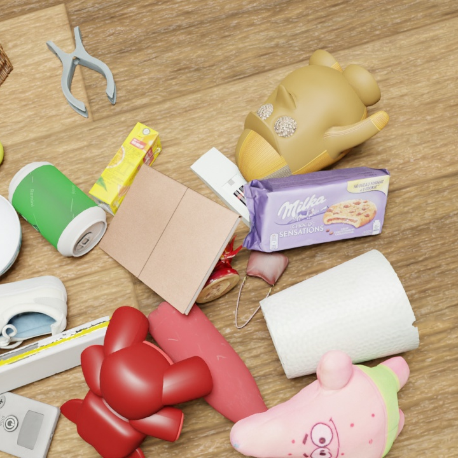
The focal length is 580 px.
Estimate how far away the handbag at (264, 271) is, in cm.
81.9
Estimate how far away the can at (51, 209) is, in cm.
85.8
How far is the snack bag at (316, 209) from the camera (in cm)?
79.5
